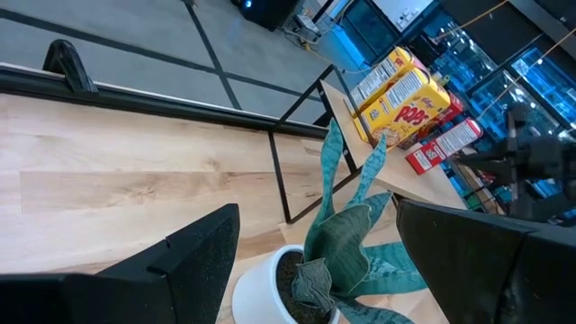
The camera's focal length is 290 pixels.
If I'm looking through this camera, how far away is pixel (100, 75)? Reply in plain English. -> Depth: 1251 millimeters.
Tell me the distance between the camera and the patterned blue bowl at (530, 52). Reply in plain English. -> The camera can't see the patterned blue bowl from here.
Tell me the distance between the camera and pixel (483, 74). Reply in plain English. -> Approximately 3016 millimeters.
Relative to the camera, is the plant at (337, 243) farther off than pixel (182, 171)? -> No.
